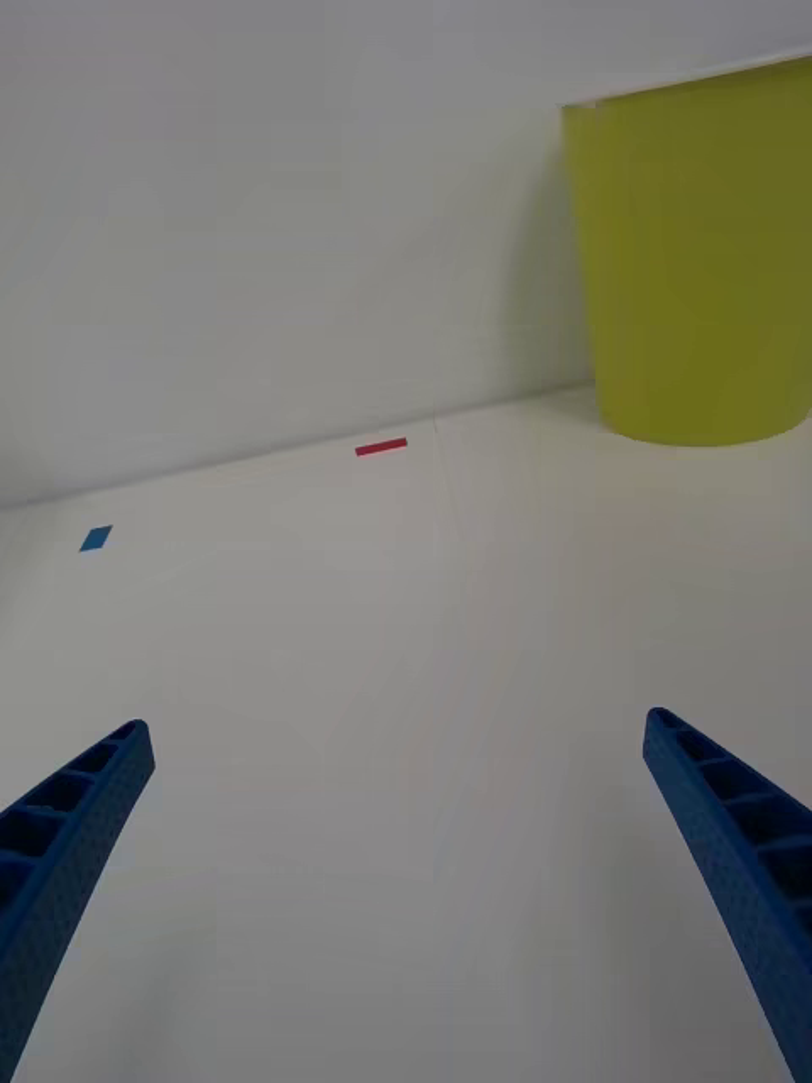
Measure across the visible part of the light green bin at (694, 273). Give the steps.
Physical size ≈ 22.9 cm
Edge pixels: (686, 83), (716, 445)
Size in the image = √((716 − 686)² + (445 − 83)²) = 363 px
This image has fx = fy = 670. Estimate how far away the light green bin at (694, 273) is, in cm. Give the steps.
Distance = focal length × physical size / size in the image = 670 × 22.9 / 363 = 42.3 cm
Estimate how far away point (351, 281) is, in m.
0.56
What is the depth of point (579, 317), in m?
0.60
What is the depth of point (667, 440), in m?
0.50
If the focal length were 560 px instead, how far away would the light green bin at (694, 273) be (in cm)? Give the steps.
Distance = focal length × physical size / size in the image = 560 × 22.9 / 363 = 35.3 cm
